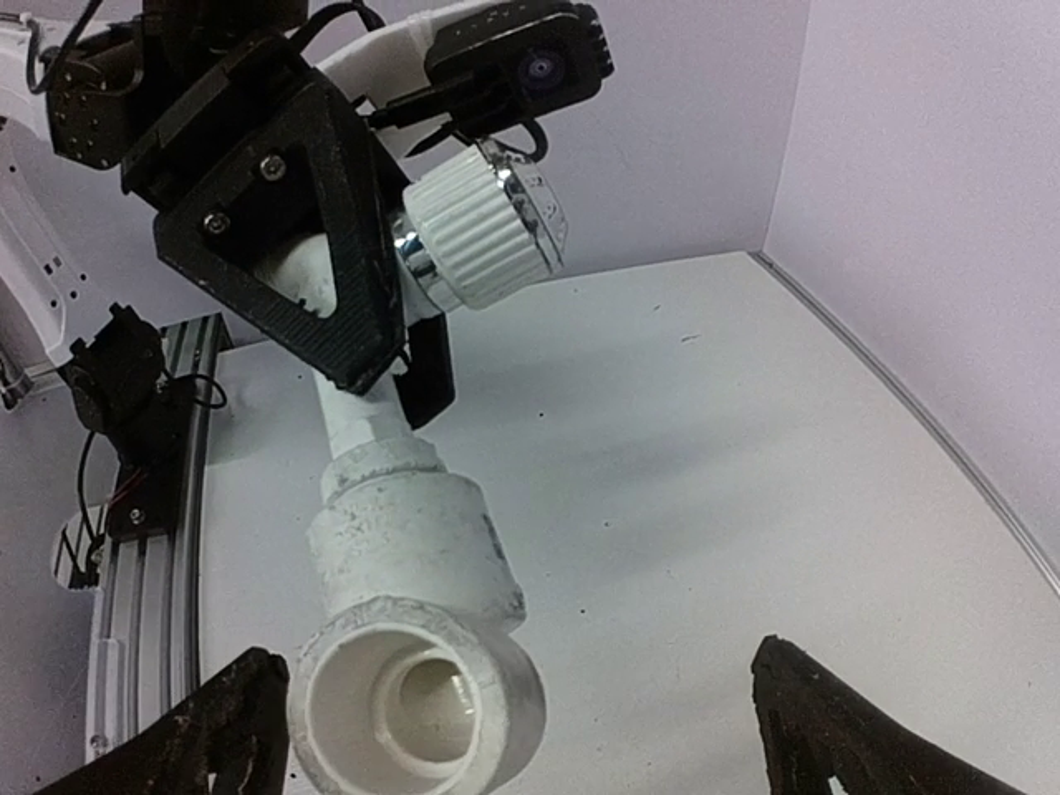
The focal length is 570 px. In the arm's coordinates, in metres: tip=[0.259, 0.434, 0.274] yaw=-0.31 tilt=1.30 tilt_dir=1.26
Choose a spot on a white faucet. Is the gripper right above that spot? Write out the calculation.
White faucet: at (414, 563)
Spot straight below the gripper: (530, 683)
Offset right in the picture ≈ -0.020 m
Offset up in the picture ≈ 0.016 m
Picture right, in the arm's axes = (cos(yaw), sin(yaw)) = (cos(-0.31), sin(-0.31)) = (0.952, -0.305)
Picture up, in the arm's axes = (-sin(yaw), cos(yaw)) = (0.305, 0.952)
Move = offset right × picture right + offset up × picture up = -0.020 × (0.952, -0.305) + 0.016 × (0.305, 0.952) = (-0.014, 0.021) m
New position = tip + move = (0.259, 0.434) + (-0.014, 0.021) = (0.245, 0.455) m
Distance to move = √((-0.014)² + 0.021²) = 0.025 m
Lined up (within 0.02 m)? 0.025 ≥ 0.02, so no
